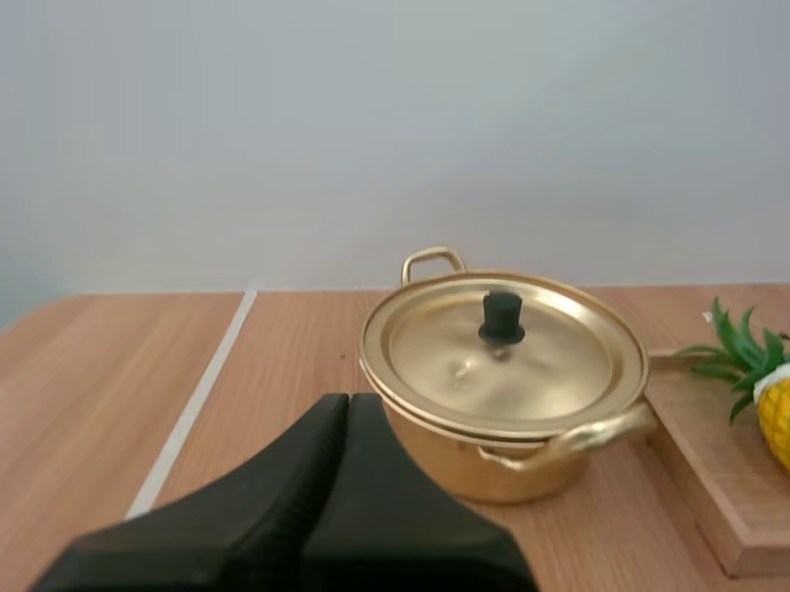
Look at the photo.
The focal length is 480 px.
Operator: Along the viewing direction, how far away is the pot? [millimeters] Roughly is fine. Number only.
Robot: 246
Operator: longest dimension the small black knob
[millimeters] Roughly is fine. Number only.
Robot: 32
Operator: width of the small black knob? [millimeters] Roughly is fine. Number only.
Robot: 20
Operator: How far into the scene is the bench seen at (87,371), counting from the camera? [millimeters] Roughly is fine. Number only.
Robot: 388
